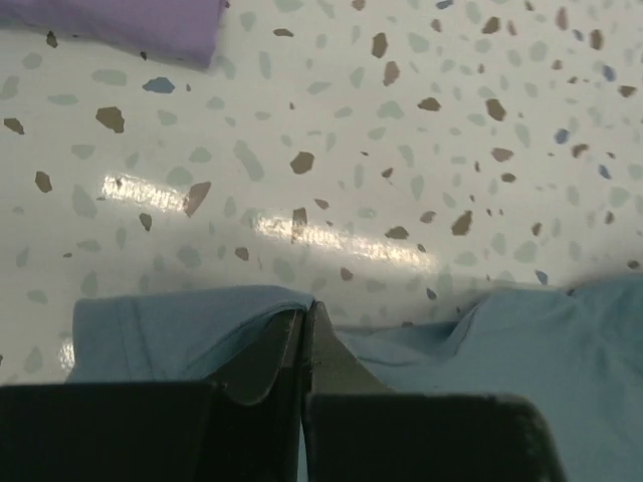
Question: How far away from the viewer does the point at [503, 27] sit?
Answer: 33.1cm.

Question: Report the depth value at the point at [69, 211].
Answer: 25.0cm.

Question: By how much does the camera's distance to the point at [524, 146] exceed its distance to the point at [50, 90]?
Answer: 8.9cm.

Question: What distance is there between the point at [503, 27] and the point at [457, 167]?
Answer: 13.0cm.

Question: What is the Euclidean distance between the point at [52, 118] and the point at [69, 211]?
Answer: 6.0cm.

Question: Could you check if the point at [457, 167] is closer to the camera than 64cm? Reply YES or NO.
Answer: YES.

Question: If I'm looking through this camera, how far away is the point at [52, 356]?
Answer: 24.8cm.

